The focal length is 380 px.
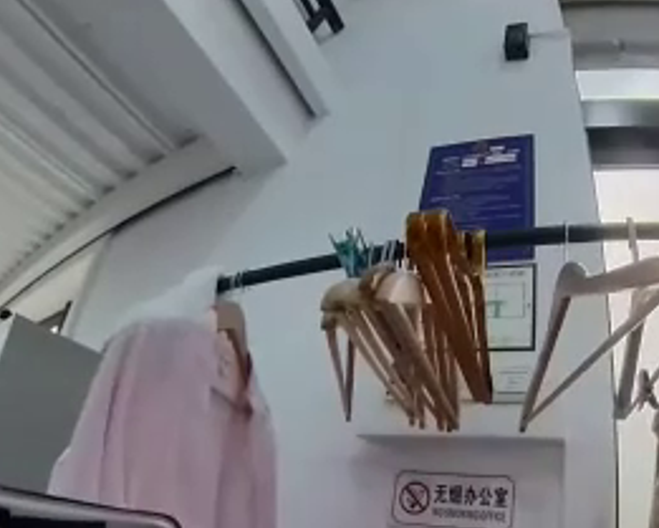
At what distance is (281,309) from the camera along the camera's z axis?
3.769 ft

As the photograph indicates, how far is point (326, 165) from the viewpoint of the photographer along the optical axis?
1479 mm

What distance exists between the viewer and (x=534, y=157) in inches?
38.60

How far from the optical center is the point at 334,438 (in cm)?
81.4

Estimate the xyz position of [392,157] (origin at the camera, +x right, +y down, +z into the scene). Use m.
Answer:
(0.188, -0.345, 1.289)

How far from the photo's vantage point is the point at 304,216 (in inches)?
53.13

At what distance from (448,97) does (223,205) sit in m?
0.974

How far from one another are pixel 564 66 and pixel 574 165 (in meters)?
0.587

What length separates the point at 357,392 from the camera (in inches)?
32.95

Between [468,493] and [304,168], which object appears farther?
[304,168]

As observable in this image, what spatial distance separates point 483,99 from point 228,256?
102.1 cm

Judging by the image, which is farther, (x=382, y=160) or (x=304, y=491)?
(x=382, y=160)

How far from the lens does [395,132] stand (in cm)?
138.1

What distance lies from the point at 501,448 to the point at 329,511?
1.318 feet

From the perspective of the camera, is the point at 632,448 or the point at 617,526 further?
the point at 632,448

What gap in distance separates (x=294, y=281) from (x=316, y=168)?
51.2 centimetres

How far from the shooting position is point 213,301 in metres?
0.733

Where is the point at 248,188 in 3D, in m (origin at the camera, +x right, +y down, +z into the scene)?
(-0.331, -0.312, 1.716)

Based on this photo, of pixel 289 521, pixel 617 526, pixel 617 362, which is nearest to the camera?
pixel 617 526

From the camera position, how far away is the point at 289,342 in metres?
1.058

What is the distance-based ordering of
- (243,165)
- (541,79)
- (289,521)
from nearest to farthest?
(289,521), (541,79), (243,165)

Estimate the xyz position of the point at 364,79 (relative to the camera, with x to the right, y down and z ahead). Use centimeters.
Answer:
(11.9, -83.3, 180.7)

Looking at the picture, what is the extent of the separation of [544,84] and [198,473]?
1.441 meters
